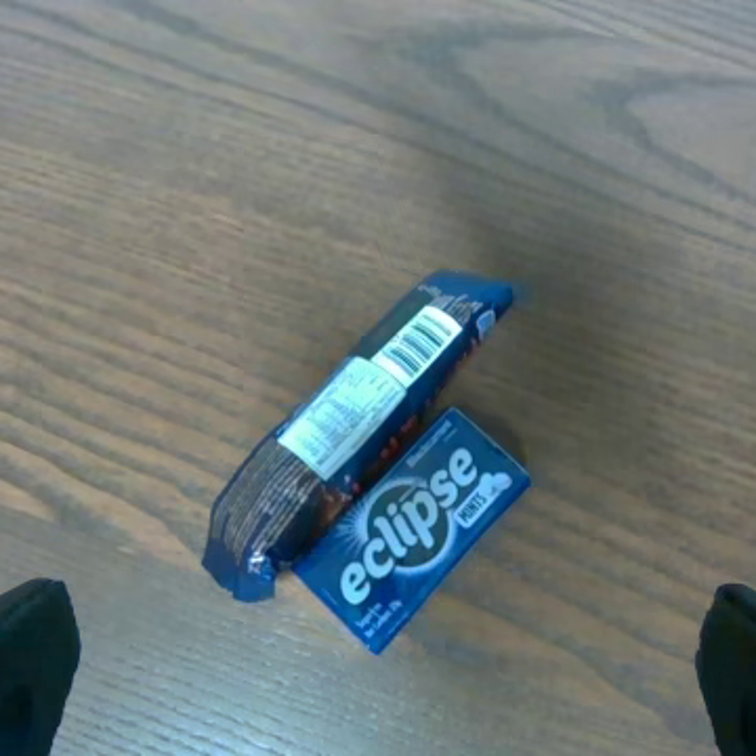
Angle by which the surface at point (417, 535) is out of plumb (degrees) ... 88
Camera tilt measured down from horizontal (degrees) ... 70
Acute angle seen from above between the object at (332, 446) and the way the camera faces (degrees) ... 40
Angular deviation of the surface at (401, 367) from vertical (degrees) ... 87
